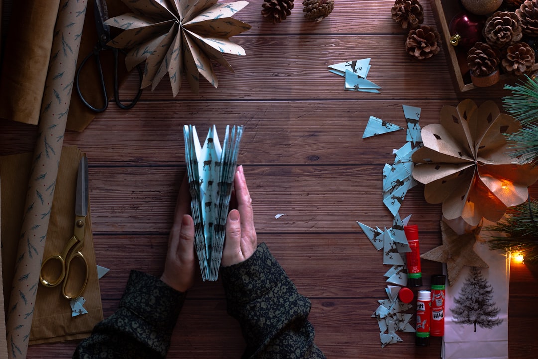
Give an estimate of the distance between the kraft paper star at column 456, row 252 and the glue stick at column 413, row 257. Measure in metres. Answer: About 0.066 metres.
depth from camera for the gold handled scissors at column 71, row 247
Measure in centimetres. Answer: About 82.0 centimetres.
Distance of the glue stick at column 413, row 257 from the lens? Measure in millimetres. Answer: About 845 millimetres.
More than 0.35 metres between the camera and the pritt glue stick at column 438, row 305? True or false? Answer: True.
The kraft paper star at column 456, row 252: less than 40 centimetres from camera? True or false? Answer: False.
